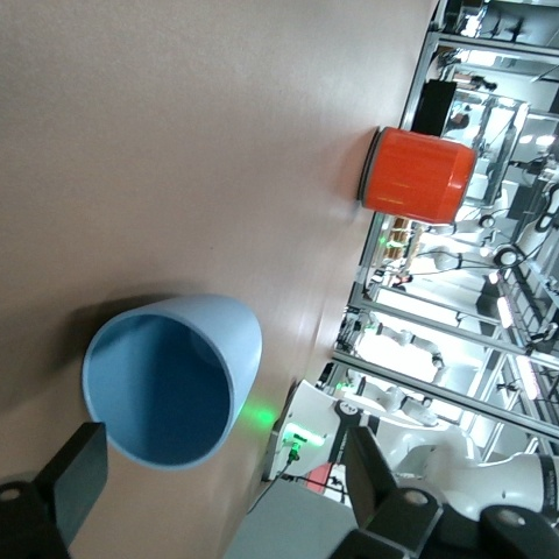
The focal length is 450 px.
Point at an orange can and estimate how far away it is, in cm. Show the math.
Position in the image: (416, 177)
Edge pixels: (407, 217), (426, 135)
Apparent span = √((426 − 407)² + (217 − 135)²) = 84 px
True span ≈ 16.9 cm
Depth = focal length × true span ÷ apparent span = 450 × 16.9 ÷ 84 = 90.5 cm
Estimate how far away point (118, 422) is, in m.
0.221
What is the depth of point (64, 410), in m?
0.213
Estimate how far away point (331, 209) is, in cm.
72.8
